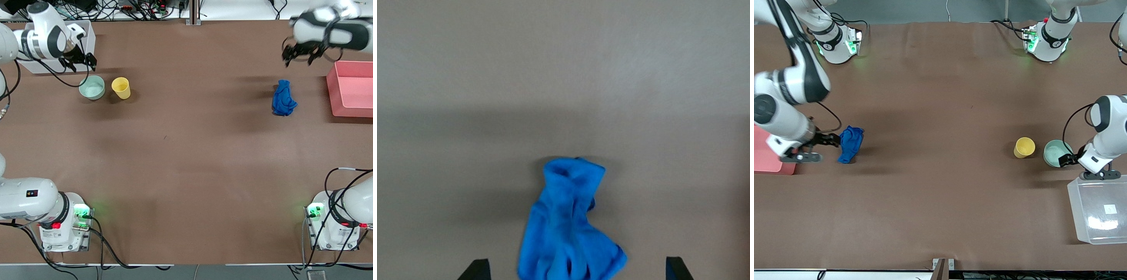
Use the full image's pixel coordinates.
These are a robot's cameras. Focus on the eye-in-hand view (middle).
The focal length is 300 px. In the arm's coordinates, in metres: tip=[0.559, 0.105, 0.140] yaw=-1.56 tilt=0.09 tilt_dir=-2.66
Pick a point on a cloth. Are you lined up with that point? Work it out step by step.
Cloth: at (569, 235)
Where the gripper would land: (580, 198)
Gap right in the image ≈ -0.009 m
Gap up in the image ≈ -0.027 m
Image right, in the arm's axes = (cos(yaw), sin(yaw)) = (cos(-1.56), sin(-1.56)) = (0.011, -1.000)
Image up, in the arm's axes = (-sin(yaw), cos(yaw)) = (1.000, 0.011)
Move = gap right * image right + gap up * image up = -0.009 * (0.011, -1.000) + (-0.027) * (1.000, 0.011) = (-0.027, 0.009) m
Goal = tip + move = (0.559, 0.105) + (-0.027, 0.009) = (0.532, 0.114) m
Distance to move = sqrt((-0.027)^2 + 0.009^2) = 0.028 m
Lined up (within 0.02 m)? 0.028 >= 0.02, so no
